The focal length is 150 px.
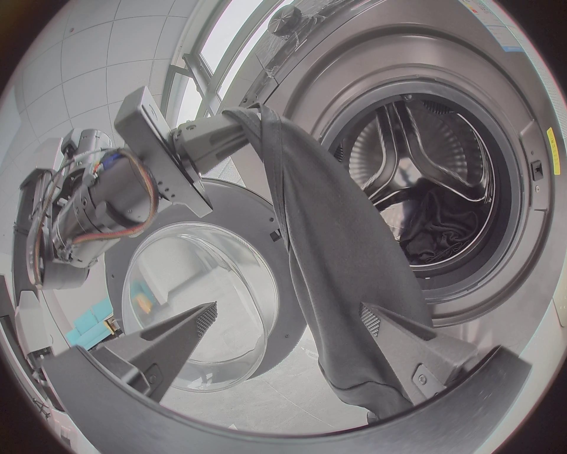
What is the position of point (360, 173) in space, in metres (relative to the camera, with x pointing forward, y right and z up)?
(0.448, 0.246, 0.172)

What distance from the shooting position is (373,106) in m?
0.138

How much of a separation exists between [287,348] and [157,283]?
288 mm

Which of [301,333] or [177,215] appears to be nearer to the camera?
[177,215]

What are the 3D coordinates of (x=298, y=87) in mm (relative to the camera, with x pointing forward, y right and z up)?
(174, 20, 201)

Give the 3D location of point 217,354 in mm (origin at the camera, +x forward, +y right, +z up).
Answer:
(236, -135, -257)

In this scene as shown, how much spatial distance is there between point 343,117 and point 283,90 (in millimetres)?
106

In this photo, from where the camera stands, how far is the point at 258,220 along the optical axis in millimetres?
260

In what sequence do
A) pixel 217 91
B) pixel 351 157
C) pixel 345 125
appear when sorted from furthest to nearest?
pixel 217 91 → pixel 351 157 → pixel 345 125

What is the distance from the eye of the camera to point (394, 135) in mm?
322

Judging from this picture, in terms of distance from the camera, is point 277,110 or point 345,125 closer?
point 345,125

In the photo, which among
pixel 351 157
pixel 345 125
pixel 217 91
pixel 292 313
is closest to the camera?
pixel 345 125

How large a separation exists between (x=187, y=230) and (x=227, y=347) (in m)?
0.237

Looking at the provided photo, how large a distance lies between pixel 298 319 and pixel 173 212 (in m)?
0.308

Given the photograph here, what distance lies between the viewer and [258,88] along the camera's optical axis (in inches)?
8.01

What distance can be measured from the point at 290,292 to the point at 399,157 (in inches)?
17.16

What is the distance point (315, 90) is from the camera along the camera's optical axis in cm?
16.7

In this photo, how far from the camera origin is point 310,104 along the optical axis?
18.3 centimetres

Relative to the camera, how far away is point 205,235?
0.768 feet

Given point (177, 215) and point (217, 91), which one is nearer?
point (177, 215)

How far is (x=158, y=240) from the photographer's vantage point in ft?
0.708

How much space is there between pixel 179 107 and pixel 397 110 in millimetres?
2964

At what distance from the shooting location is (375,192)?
434 mm
